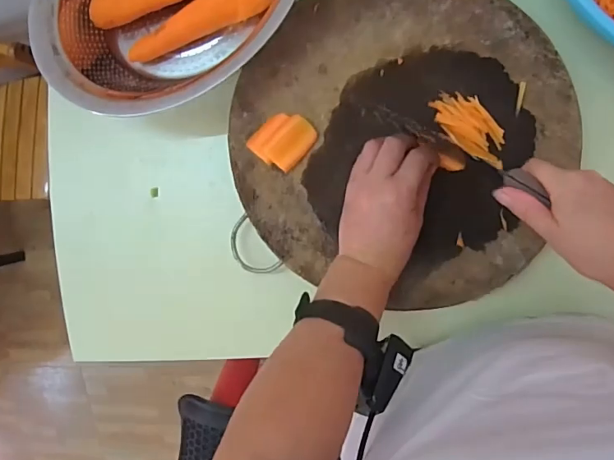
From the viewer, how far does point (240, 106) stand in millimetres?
483

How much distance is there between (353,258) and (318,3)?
0.832ft

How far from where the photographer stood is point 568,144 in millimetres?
440

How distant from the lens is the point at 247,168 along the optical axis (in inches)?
19.03

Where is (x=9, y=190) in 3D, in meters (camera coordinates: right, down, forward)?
(-0.732, -0.109, 1.071)

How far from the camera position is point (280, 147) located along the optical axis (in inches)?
18.53

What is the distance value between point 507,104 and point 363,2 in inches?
6.81

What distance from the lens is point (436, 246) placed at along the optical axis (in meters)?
0.471

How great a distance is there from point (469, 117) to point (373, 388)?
0.263 meters

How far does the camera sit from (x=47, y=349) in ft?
4.511

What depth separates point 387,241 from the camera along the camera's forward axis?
1.368ft

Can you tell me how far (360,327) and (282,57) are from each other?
0.268 metres

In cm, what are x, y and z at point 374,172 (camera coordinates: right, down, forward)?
(5.7, -4.8, 42.2)

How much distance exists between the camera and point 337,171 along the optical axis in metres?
0.479

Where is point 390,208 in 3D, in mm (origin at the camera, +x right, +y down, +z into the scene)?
(68, -18, 413)

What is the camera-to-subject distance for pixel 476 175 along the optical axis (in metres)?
0.456
